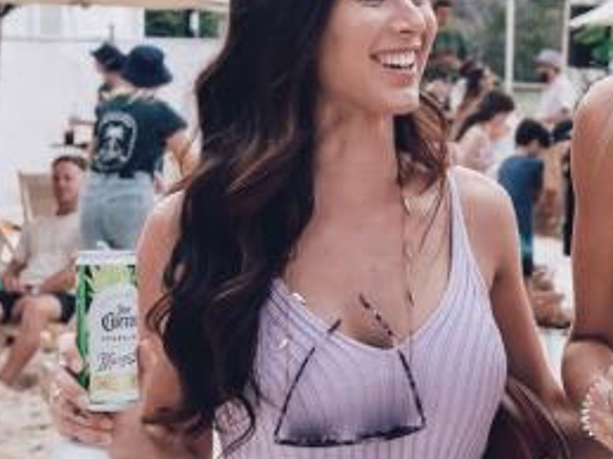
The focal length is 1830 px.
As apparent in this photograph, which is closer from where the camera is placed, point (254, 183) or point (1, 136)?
point (254, 183)

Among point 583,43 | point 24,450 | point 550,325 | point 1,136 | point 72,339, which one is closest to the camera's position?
point 72,339

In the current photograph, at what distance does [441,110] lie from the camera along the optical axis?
2.72m

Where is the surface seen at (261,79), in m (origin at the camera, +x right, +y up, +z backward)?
(-0.06, 0.21, -2.57)

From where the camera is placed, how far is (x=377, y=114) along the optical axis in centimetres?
251

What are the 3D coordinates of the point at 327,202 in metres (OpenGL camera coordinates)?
(0.03, 0.04, -2.56)

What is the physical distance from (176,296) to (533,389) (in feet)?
1.69

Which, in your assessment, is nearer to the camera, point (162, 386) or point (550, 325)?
point (162, 386)

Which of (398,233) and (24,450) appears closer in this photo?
(398,233)

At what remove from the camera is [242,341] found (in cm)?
240

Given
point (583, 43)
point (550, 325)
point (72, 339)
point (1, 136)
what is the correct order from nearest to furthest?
point (72, 339) < point (550, 325) < point (1, 136) < point (583, 43)

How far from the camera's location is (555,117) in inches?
748

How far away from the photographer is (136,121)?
9659 mm

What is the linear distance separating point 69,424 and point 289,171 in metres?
0.46

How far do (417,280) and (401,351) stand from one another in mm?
137

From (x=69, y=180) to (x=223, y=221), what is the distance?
8174 millimetres

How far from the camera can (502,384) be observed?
243 cm

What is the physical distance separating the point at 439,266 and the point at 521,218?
7.69m

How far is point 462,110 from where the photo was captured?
13976 millimetres

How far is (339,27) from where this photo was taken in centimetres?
245

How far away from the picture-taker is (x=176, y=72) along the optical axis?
2150cm

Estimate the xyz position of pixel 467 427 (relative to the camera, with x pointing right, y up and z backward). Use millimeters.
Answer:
(210, -258, -2395)

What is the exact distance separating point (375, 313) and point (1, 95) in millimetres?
17683
